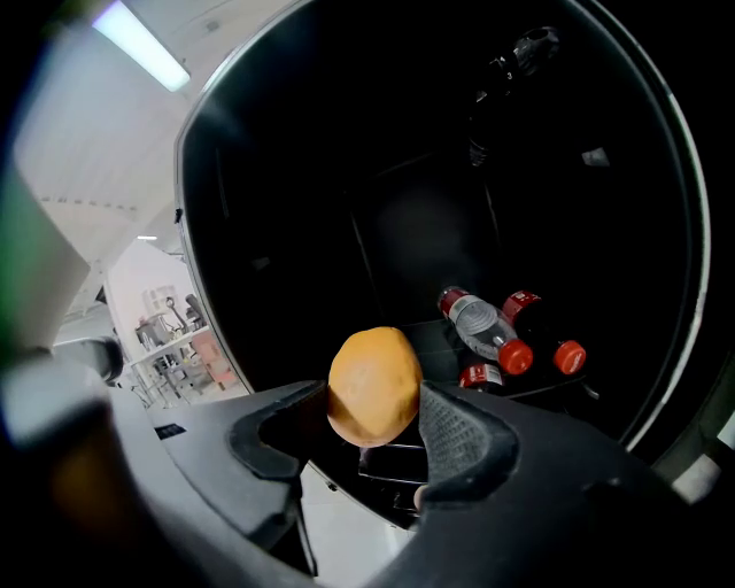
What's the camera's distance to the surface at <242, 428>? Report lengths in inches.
1.7 in
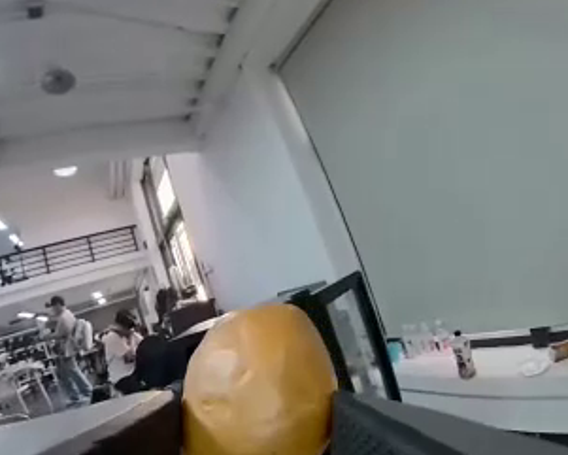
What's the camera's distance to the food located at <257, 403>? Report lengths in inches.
3.5 in
